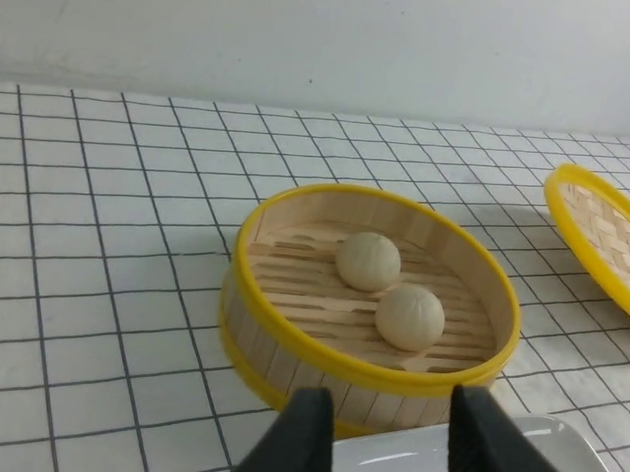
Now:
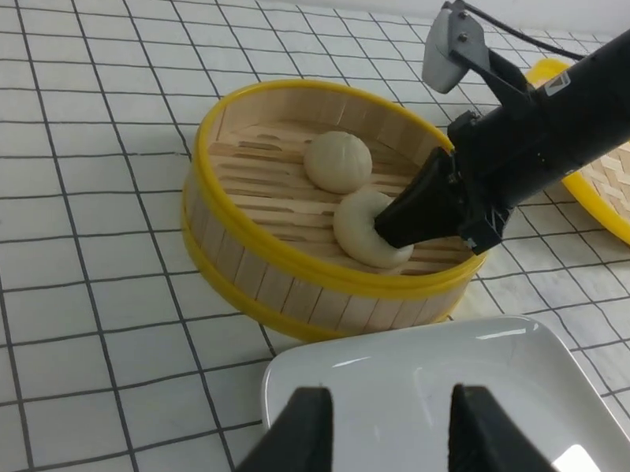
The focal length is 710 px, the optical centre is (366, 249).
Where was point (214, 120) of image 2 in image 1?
[254, 222]
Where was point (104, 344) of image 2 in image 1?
[140, 439]
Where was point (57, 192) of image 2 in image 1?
[104, 291]
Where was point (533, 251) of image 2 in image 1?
[559, 349]
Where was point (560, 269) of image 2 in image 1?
[586, 367]
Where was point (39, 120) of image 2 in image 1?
[92, 222]
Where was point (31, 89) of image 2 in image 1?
[86, 194]
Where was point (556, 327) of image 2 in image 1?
[582, 427]
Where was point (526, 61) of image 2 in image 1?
[550, 163]
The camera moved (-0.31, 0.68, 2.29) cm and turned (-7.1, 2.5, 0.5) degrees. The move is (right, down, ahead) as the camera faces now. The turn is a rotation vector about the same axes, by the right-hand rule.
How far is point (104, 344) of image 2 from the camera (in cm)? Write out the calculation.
Match in image 1: (140, 439)
Lens distortion: small
Without the rotation = (140, 439) rotated by (7.1, -2.5, -0.5) degrees = (113, 351)
Parallax in x = 113 - 104 = 9 px, too small to triangulate
Depth by eye: about 40.3 cm
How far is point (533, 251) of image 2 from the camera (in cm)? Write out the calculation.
Match in image 1: (559, 349)
Lens distortion: small
Without the rotation = (559, 349) rotated by (7.1, -2.5, -0.5) degrees = (525, 258)
Parallax in x = 525 - 533 = -8 px, too small to triangulate
Depth by eye: about 60.6 cm
